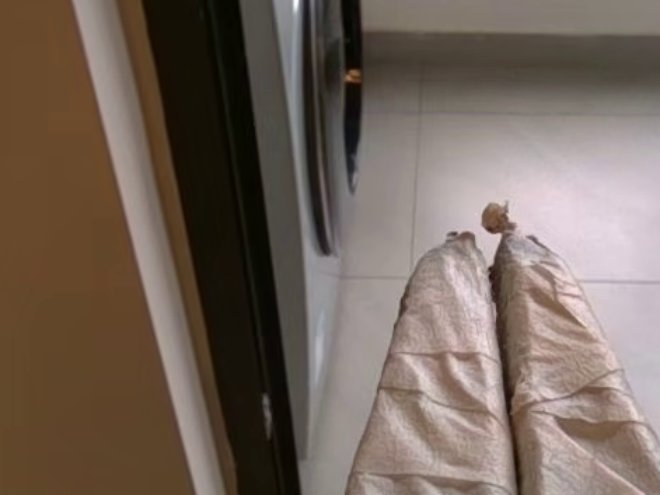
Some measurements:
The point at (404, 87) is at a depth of 2.29 m.
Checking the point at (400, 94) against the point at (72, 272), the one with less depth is the point at (72, 272).
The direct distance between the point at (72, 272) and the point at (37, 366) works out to 0.09 m.
